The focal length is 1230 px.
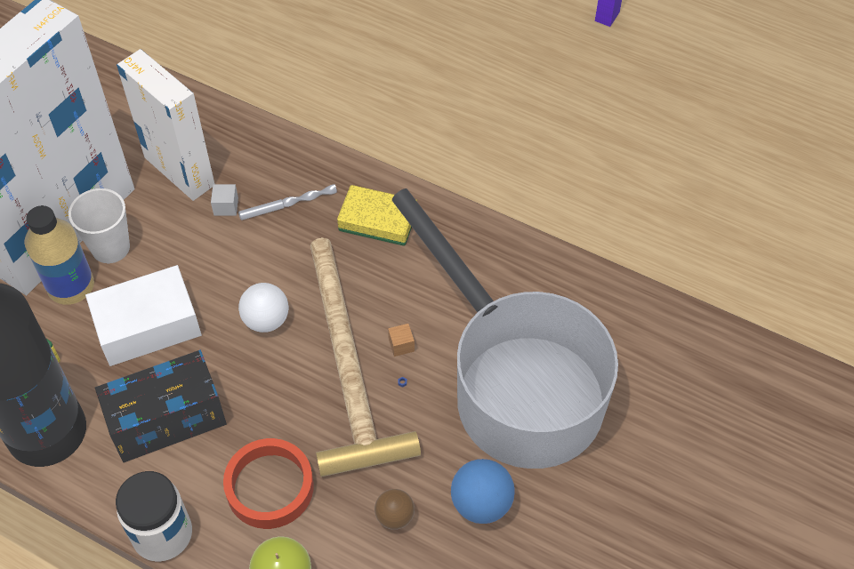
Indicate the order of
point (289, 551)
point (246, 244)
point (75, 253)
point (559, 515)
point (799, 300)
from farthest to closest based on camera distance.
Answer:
point (799, 300) > point (246, 244) > point (75, 253) > point (559, 515) > point (289, 551)

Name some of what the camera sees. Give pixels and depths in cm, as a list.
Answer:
- hammer (351,382): 136.7 cm
- ball (482,491): 125.6 cm

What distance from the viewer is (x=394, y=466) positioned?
4.396 feet

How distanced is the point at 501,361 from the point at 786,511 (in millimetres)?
348

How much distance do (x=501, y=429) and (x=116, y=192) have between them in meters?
0.538

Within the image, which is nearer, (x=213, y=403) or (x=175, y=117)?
(x=213, y=403)

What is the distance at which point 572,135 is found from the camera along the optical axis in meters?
2.458

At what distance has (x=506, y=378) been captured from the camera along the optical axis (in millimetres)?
1394

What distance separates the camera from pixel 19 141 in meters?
1.309

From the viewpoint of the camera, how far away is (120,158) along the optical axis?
4.869 ft

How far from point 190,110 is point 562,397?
536 millimetres

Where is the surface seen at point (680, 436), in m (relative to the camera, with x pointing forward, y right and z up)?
(1.360, 0.280, -0.168)

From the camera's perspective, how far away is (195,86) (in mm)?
1636

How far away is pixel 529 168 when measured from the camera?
2.413 meters

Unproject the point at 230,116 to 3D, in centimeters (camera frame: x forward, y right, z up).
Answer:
(160.9, -25.6, 22.0)

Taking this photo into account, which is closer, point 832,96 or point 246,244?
point 246,244

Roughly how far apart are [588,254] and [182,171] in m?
0.500

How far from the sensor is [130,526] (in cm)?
121.0
